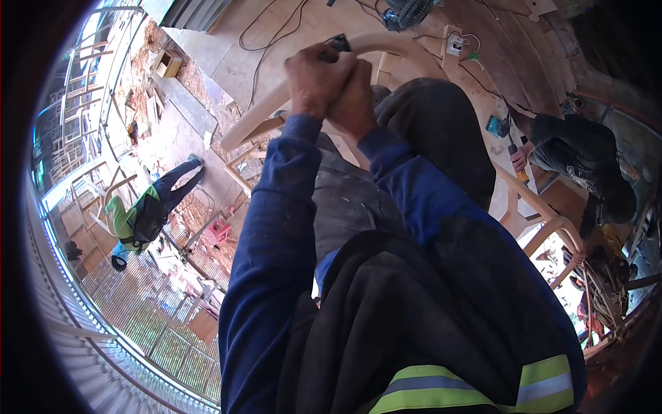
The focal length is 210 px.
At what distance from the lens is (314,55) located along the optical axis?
0.225m

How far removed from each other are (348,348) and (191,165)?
95.66 inches

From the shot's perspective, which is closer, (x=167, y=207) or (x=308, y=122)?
(x=308, y=122)

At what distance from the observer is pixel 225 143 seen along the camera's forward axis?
1.462 feet

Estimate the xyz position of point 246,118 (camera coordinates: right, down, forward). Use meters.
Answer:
(-0.231, -0.206, 0.406)

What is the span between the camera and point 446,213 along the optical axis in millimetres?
275

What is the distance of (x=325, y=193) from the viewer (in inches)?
25.07

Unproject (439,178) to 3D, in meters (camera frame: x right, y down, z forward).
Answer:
(0.138, -0.049, 0.301)

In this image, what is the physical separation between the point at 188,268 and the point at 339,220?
2.021 meters

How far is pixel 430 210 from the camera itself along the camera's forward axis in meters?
0.287

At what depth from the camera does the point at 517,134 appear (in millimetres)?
969

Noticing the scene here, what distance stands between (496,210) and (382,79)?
125.1 cm

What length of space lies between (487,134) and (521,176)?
0.338m

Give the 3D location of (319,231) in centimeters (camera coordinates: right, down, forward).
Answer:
(-8.1, 5.7, 57.0)

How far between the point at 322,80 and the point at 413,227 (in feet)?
0.822

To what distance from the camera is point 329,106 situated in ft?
0.935

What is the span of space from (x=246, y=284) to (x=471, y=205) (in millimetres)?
323

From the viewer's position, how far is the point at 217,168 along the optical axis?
204.9cm

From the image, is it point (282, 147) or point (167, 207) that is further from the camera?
point (167, 207)

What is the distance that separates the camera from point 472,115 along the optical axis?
273mm
